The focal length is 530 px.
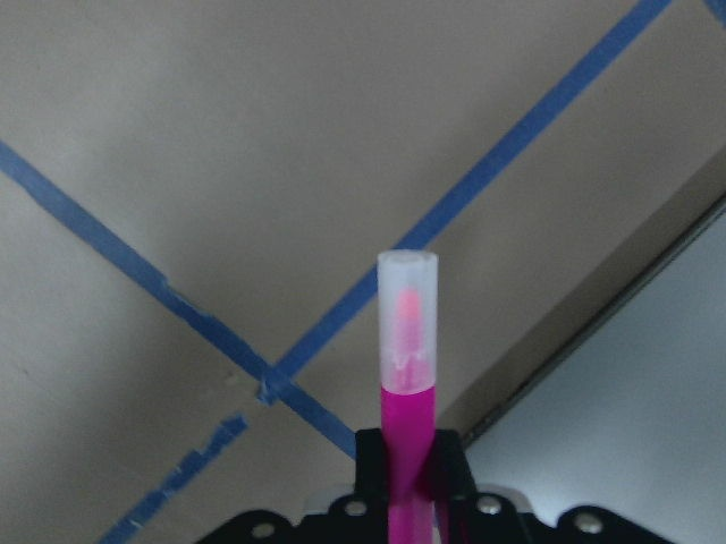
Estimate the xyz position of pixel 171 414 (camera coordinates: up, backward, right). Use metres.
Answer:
(-0.061, -0.227, -0.084)

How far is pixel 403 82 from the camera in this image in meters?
0.208

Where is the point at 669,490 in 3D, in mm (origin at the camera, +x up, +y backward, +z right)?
(-102, -248, 144)

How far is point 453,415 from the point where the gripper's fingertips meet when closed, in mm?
83

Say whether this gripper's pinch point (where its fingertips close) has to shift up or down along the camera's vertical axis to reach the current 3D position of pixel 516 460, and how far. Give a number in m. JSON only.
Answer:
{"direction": "down", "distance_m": 0.027}

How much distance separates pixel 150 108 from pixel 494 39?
13.6 centimetres

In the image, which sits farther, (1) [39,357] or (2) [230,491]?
(2) [230,491]

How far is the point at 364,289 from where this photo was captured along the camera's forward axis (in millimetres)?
224

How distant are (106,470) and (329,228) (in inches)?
5.70

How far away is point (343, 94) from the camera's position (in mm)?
207

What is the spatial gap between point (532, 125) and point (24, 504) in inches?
10.73

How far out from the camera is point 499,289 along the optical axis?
0.750 feet

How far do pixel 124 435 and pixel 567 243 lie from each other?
8.22 inches

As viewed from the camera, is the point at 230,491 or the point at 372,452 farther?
the point at 230,491

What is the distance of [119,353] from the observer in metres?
0.220

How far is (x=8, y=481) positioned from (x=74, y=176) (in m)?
0.137

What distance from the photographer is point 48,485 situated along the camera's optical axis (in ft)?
0.751

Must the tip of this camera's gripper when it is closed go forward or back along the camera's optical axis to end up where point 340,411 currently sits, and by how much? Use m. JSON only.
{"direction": "forward", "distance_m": 0.074}

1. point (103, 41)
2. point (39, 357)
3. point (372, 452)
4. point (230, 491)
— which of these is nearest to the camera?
point (372, 452)

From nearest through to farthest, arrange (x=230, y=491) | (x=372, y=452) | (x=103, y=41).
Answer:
(x=372, y=452), (x=103, y=41), (x=230, y=491)

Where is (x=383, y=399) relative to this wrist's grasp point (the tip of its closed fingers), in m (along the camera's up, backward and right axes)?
(0.022, 0.012, -0.007)

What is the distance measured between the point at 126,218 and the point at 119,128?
0.034 m

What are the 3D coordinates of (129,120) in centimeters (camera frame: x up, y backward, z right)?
(5.9, -20.2, -9.1)

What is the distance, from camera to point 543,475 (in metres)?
0.242

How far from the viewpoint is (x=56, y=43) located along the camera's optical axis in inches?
7.64

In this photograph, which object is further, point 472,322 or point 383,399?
point 472,322

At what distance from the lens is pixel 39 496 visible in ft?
0.753
